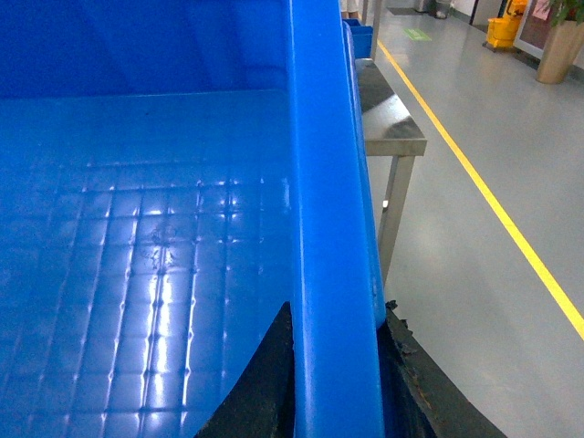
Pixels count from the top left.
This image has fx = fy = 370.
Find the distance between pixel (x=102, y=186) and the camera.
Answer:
26.5cm
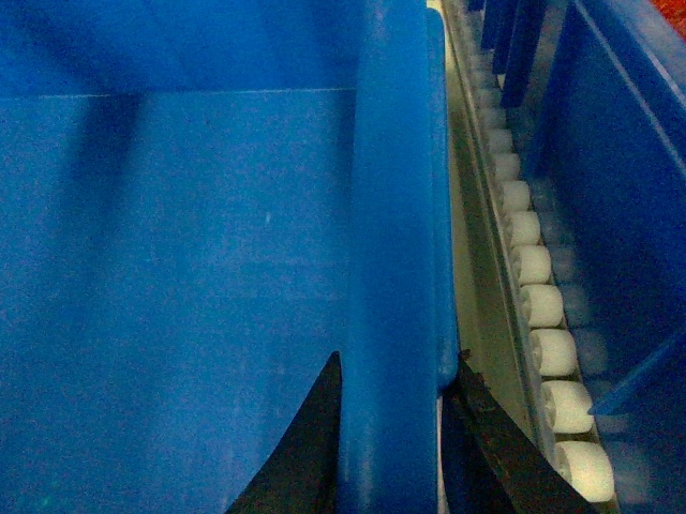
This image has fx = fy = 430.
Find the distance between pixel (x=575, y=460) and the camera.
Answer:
23.9cm
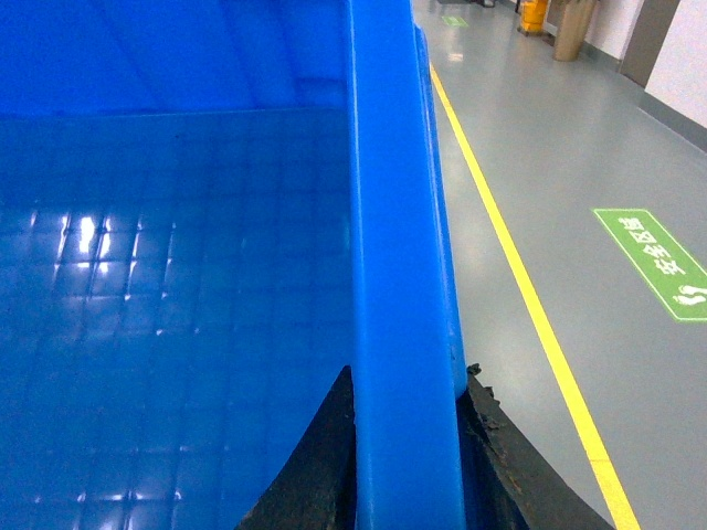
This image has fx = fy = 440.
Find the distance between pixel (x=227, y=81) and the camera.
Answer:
26.0cm
